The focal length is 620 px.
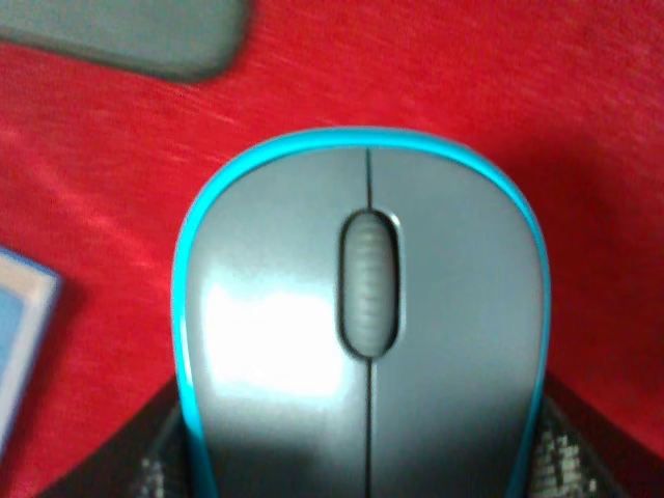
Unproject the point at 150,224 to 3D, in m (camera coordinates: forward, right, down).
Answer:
(0.212, -0.060, -0.010)

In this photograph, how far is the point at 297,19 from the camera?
17.9 centimetres

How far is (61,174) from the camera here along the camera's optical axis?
8.14 inches

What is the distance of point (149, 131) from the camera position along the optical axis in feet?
0.648

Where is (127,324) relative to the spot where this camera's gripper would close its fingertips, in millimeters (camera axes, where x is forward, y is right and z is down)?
(111, -79, -4)

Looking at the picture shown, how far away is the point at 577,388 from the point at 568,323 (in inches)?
1.05

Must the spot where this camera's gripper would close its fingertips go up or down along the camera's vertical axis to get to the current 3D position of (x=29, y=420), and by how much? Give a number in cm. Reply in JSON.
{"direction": "down", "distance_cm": 3.7}

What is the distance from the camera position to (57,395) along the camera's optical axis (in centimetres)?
24.8

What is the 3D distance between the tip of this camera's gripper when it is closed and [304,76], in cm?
10.7

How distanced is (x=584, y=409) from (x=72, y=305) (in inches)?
7.25

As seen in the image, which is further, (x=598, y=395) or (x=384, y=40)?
(x=384, y=40)

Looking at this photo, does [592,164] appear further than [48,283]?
No

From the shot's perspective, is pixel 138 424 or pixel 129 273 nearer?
pixel 138 424

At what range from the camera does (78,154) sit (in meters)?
0.203

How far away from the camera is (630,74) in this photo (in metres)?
0.177

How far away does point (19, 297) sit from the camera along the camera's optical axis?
0.222 m

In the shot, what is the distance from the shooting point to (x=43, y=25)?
0.596 ft

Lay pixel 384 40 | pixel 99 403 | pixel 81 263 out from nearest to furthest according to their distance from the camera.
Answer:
pixel 99 403 → pixel 384 40 → pixel 81 263

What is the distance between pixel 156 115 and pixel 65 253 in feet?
0.205

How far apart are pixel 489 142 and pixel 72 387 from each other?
0.181 m

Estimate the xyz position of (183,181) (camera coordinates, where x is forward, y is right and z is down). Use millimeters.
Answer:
(204, -48, -23)

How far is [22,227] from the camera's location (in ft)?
0.710

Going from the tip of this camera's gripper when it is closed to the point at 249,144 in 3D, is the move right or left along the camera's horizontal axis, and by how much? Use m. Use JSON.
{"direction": "left", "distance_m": 0.030}

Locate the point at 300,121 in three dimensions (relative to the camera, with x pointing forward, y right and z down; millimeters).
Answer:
(191, -9, -40)

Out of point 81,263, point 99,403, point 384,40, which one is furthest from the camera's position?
point 81,263

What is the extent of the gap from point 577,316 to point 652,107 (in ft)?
0.232

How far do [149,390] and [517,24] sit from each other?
18.1cm
